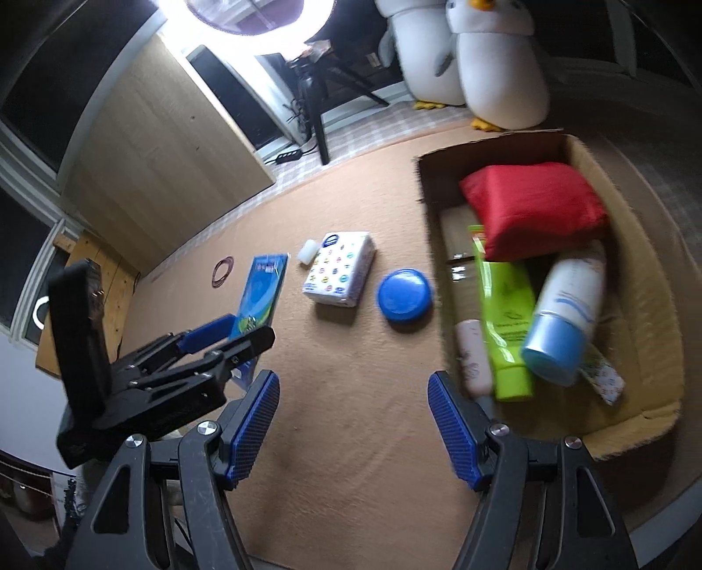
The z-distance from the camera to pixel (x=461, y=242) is 23.3 cm.
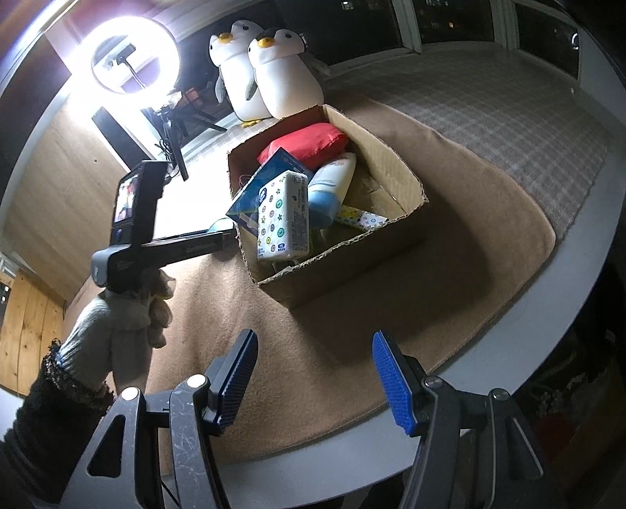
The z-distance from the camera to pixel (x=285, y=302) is 23.1 cm.
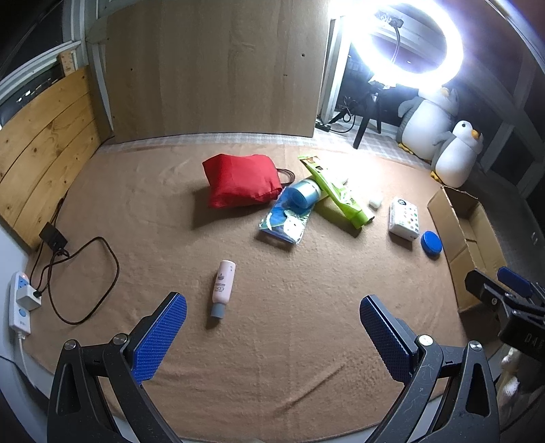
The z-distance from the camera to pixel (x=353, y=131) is 54.1 cm.
